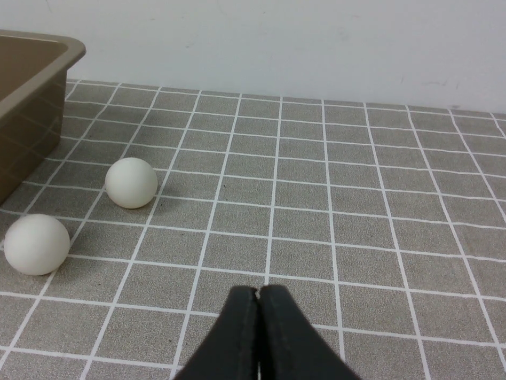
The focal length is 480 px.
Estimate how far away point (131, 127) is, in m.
0.50
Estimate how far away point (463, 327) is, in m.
0.30
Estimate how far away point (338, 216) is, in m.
0.39
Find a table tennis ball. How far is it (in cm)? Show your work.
Location: (37, 242)
Opposite edges: (37, 214), (37, 274)
Size in pixels = 274 - 214 = 60 px
Real size: about 3.9 cm
Distance from the camera = focal length * real size / size in pixels = 480 * 3.9 / 60 = 31.2 cm
